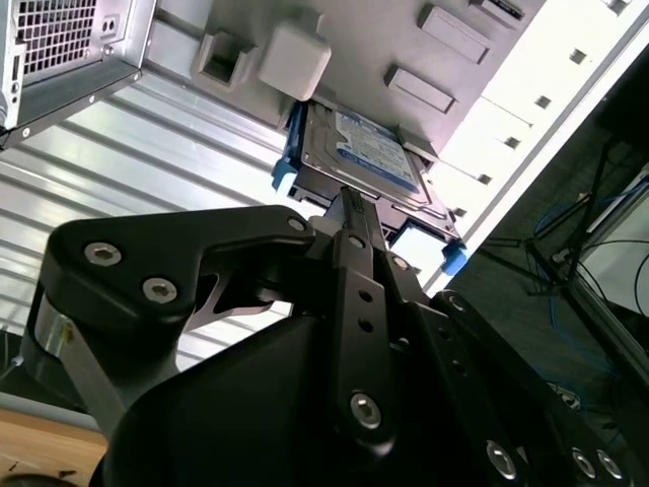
Which sits closer to the camera, the spot at pixel x=296, y=180 or the disk near x=369, y=153, in this frame?
the spot at pixel x=296, y=180
Which sits closer to the camera, the spot at pixel x=498, y=318 or the spot at pixel x=105, y=402, in this frame?
the spot at pixel x=105, y=402
Which sits closer to the camera, the spot at pixel x=235, y=124 or the spot at pixel x=577, y=139, in this frame?
the spot at pixel x=235, y=124
Which sits closer to the camera, the spot at pixel x=452, y=297 or the spot at pixel x=512, y=25, in this frame?
the spot at pixel x=452, y=297
How far is the disk near x=369, y=153 from the spot at pixel x=512, y=25 (millimeters)? No need to be exact.
141 millimetres
